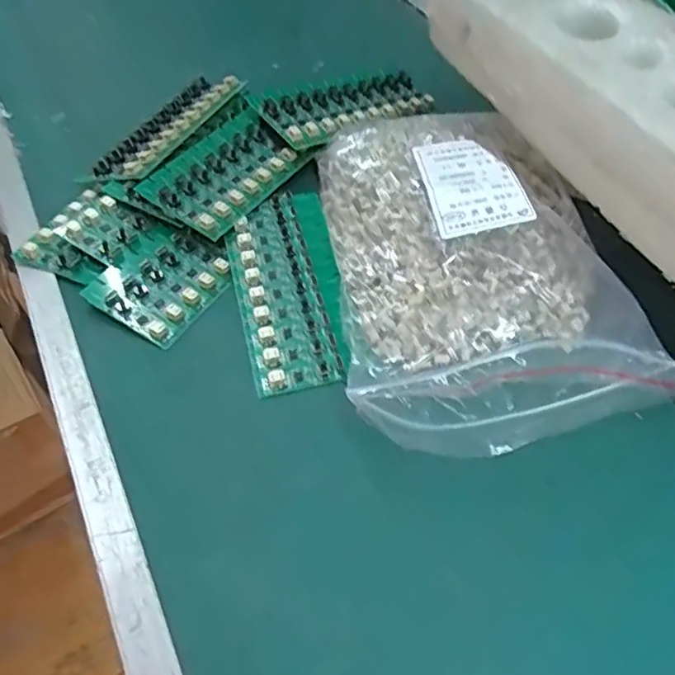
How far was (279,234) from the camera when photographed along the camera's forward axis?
0.382 m

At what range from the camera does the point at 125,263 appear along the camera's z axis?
37.2 centimetres

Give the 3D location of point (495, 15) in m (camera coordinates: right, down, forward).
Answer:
(0.081, -0.164, 0.321)

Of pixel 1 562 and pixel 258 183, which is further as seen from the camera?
pixel 1 562

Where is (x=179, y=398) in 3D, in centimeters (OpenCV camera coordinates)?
(-8.2, 3.1, 32.6)

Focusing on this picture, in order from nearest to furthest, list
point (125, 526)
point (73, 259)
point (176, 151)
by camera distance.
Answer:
point (125, 526), point (73, 259), point (176, 151)

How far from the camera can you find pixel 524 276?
1.153 feet

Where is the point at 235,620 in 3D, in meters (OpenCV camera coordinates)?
(-0.042, 0.118, 0.262)

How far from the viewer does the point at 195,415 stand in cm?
31.8

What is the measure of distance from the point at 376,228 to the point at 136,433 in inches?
6.88

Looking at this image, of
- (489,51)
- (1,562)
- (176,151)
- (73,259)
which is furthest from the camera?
(1,562)

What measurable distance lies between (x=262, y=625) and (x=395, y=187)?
9.65 inches

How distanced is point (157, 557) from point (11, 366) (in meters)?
0.628

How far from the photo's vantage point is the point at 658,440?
28.4cm

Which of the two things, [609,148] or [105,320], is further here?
[105,320]

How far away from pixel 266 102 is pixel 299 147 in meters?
0.040

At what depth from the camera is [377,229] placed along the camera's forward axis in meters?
0.368

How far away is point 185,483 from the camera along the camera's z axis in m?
0.296

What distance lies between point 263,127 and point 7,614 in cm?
104.8

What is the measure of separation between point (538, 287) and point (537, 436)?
0.094m

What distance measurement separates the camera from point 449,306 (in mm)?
346

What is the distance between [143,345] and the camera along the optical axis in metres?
0.344
